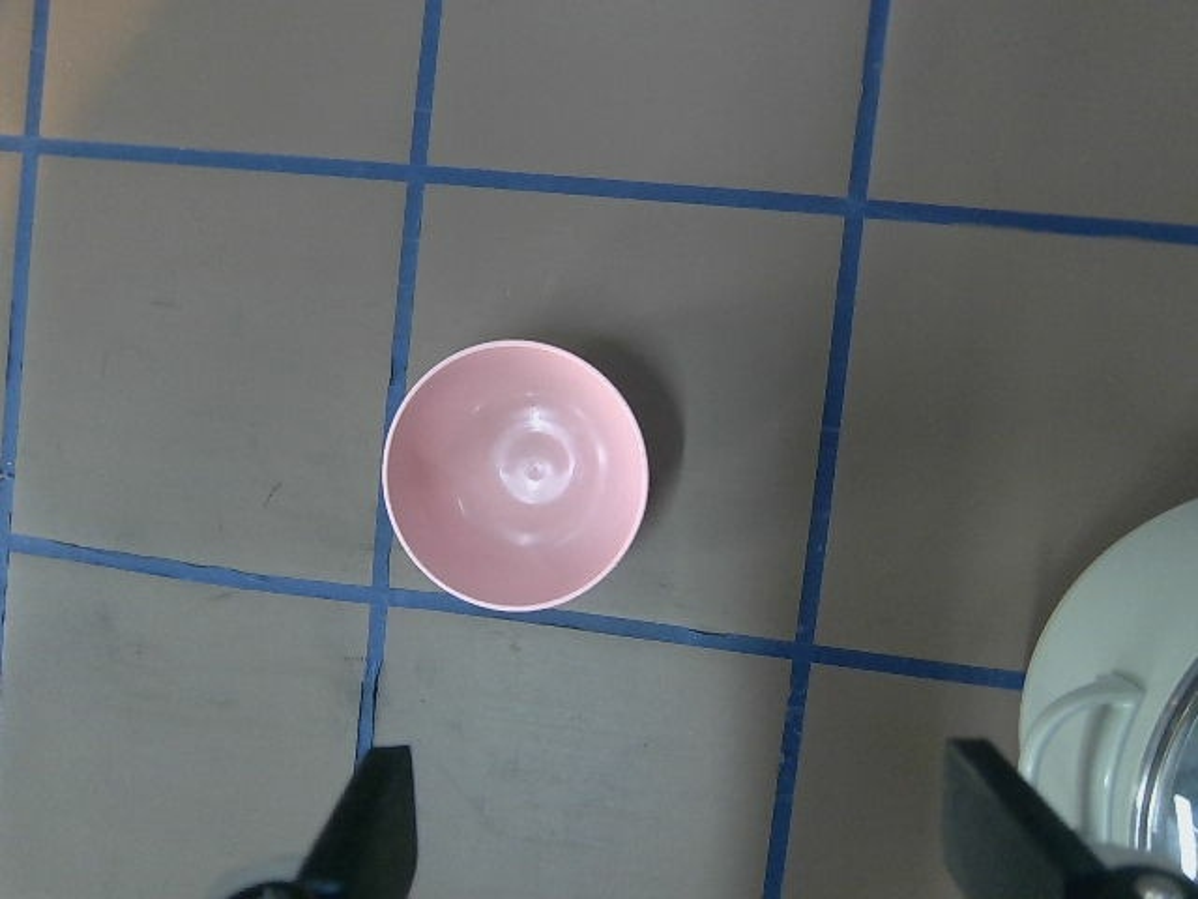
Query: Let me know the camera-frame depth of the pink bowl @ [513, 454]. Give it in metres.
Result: 0.474 m
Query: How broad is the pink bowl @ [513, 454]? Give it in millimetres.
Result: 133 mm
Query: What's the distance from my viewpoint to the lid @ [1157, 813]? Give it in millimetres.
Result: 323 mm
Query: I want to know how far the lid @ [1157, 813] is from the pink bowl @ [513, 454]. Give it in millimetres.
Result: 327 mm
